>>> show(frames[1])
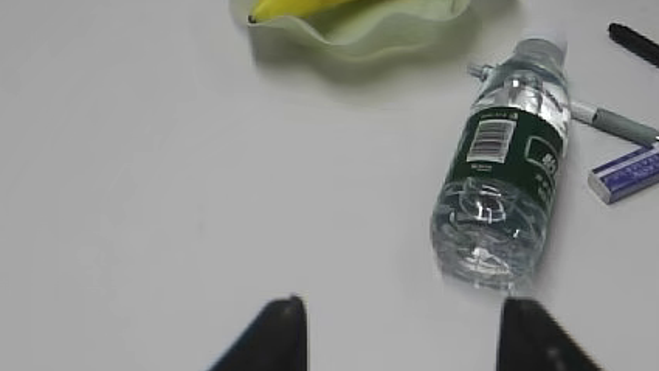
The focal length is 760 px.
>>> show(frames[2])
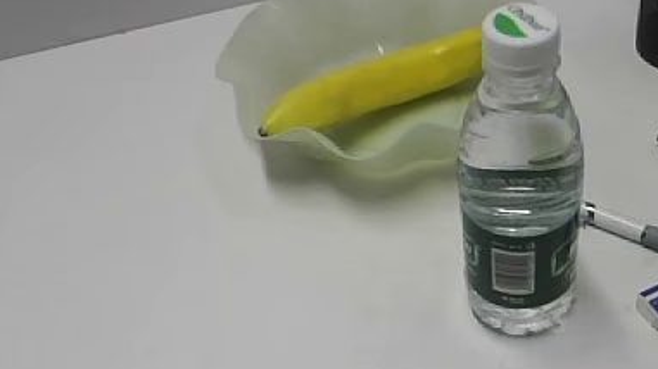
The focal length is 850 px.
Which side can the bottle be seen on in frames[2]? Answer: Right
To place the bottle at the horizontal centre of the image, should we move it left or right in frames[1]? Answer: Left
